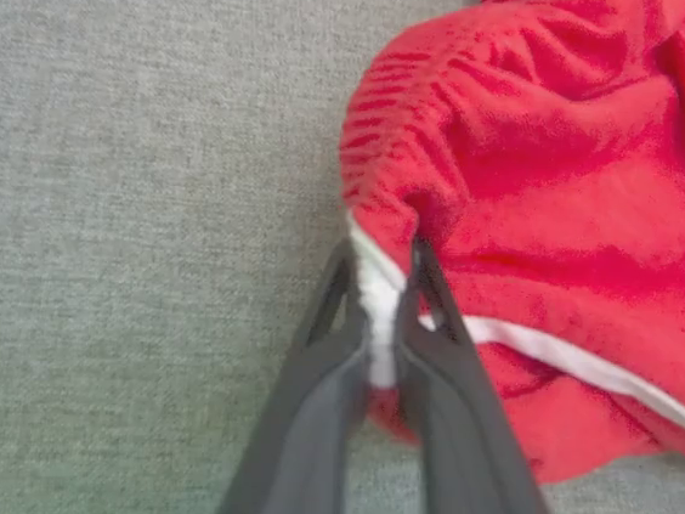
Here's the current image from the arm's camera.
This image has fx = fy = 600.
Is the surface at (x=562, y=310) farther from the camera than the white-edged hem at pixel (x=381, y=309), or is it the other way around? The surface at (x=562, y=310).
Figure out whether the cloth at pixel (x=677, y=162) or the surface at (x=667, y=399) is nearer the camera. The surface at (x=667, y=399).
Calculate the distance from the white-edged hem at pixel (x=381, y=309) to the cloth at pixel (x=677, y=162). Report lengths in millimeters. 127 millimeters.
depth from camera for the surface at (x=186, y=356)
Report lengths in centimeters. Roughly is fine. 13 centimeters.
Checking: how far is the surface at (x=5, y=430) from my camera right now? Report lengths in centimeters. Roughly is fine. 12 centimeters.
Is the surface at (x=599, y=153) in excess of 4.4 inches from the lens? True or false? True.
